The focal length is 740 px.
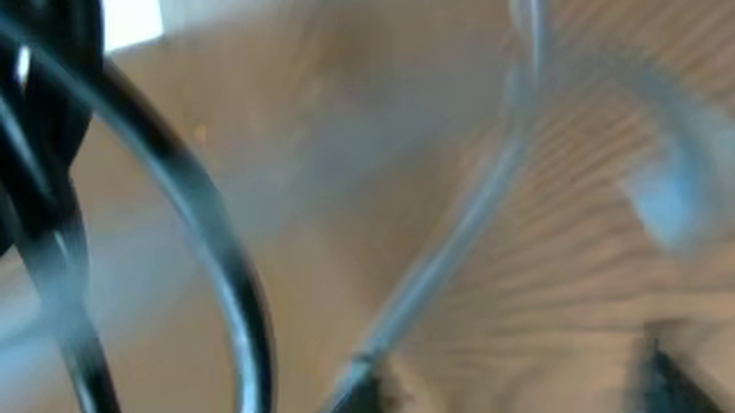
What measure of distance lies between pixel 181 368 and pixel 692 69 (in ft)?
2.802

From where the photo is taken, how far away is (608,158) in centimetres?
19.4

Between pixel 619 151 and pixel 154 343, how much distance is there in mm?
821

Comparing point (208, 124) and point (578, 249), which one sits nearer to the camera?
point (578, 249)

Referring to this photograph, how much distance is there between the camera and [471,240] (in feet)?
1.016

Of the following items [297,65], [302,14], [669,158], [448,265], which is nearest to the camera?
[669,158]

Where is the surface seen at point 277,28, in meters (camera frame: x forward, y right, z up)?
(0.457, -0.053, 0.108)

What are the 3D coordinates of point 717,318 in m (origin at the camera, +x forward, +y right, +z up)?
(0.178, 0.089, -0.029)

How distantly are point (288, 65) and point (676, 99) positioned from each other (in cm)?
33.6

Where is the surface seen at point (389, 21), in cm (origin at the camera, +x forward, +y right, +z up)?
(29.5, 0.9, 7.4)

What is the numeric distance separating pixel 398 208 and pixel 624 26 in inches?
8.81

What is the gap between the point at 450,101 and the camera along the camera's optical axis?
27.1 cm

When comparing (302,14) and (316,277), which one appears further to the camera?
(316,277)

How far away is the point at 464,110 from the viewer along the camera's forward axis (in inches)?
10.39

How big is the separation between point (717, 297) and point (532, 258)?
3.56 inches

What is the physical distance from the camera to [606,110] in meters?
0.186

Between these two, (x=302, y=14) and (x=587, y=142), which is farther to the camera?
(x=302, y=14)

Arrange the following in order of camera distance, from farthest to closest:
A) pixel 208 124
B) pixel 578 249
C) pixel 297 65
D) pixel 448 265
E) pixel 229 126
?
pixel 208 124, pixel 229 126, pixel 297 65, pixel 448 265, pixel 578 249

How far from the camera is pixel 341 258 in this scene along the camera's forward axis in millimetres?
550

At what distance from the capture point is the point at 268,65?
512mm

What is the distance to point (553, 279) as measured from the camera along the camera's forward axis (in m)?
0.254

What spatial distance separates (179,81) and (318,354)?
1.349ft

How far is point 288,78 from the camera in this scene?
18.91 inches
